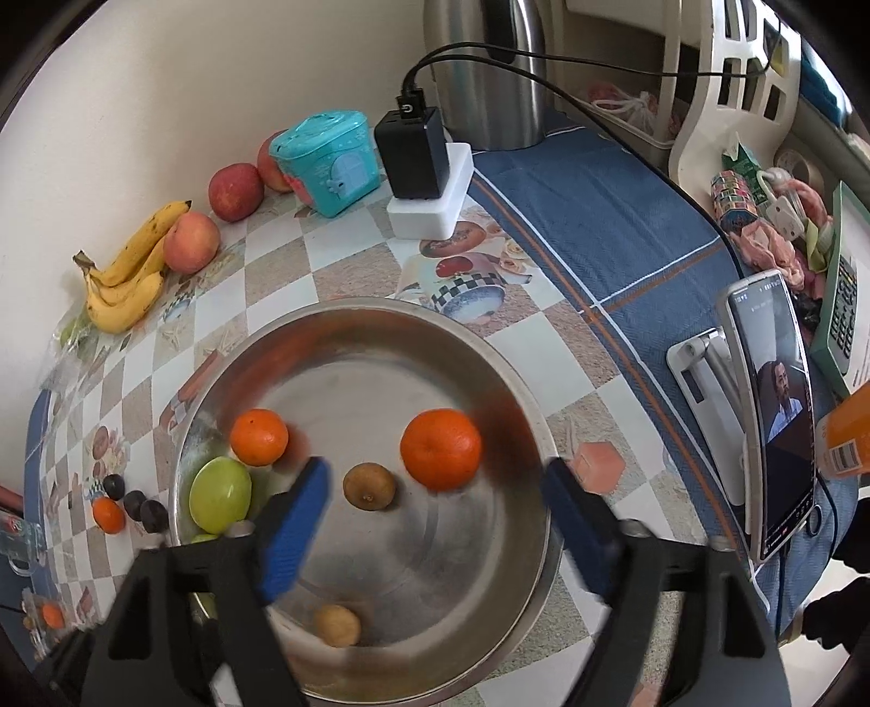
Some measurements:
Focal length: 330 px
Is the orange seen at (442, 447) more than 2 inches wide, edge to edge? no
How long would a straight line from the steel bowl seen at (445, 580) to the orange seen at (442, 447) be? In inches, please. 2.9 inches
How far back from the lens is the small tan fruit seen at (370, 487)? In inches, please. 6.0 inches
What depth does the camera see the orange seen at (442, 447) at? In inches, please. 5.7 inches
